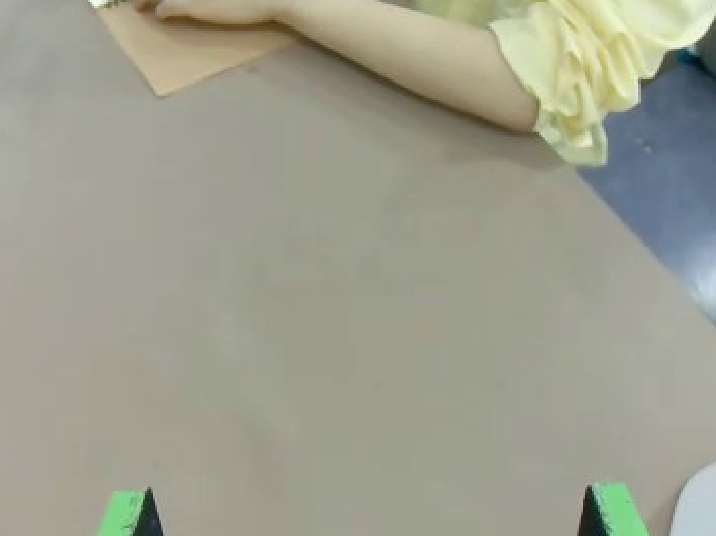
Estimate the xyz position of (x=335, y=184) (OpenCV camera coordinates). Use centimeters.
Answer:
(-1.8, -6.8, 60.3)

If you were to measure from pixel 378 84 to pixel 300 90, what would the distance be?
0.072 metres

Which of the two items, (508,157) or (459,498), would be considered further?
(508,157)

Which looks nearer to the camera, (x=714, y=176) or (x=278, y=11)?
(x=278, y=11)

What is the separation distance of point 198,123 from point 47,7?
22.4 cm

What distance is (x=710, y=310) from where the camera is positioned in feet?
5.633

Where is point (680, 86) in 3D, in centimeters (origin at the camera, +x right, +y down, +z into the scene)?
(98.7, -56.8, 209.7)

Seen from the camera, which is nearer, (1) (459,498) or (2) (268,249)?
(1) (459,498)

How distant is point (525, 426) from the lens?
1.723ft

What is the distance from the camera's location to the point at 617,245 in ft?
2.027

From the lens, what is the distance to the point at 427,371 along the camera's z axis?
1.756 ft

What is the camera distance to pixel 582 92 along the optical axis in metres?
0.600

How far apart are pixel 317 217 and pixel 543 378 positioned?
21.6cm

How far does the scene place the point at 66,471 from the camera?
462 millimetres

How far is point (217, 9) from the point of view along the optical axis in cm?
64.5

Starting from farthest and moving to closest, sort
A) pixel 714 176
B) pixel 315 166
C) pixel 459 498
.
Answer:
pixel 714 176, pixel 315 166, pixel 459 498

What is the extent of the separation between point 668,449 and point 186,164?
17.57 inches

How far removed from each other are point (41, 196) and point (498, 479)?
41.3 cm

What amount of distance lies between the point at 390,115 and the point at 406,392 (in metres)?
0.256

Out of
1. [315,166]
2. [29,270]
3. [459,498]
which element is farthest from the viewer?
[315,166]

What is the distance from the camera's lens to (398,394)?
0.524 meters

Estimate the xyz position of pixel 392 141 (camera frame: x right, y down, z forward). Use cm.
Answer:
(3.0, -10.9, 63.4)

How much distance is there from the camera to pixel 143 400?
0.494 metres
